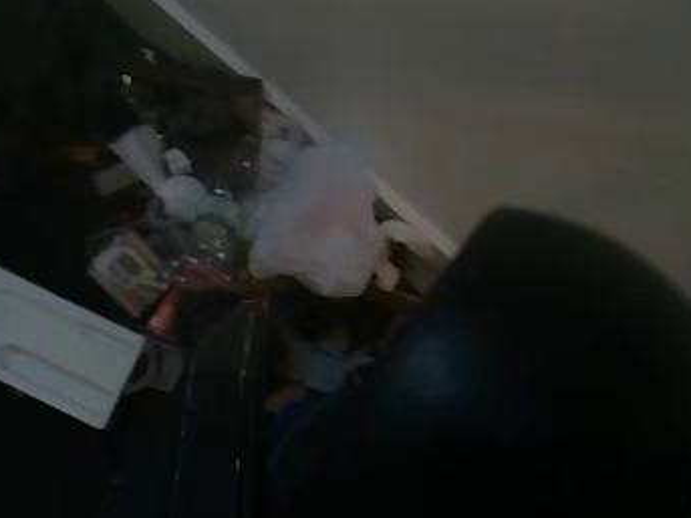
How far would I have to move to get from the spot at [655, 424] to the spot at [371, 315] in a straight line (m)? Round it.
Straight line: 0.66 meters.

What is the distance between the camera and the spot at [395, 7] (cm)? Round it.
The spot at [395, 7] sits about 57 centimeters away.

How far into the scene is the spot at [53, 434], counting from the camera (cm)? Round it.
The spot at [53, 434] sits about 69 centimeters away.

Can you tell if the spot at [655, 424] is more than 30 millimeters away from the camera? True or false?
True

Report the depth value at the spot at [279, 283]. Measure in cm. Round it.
72 centimeters.

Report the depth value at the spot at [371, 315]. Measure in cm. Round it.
It's about 74 centimeters away.

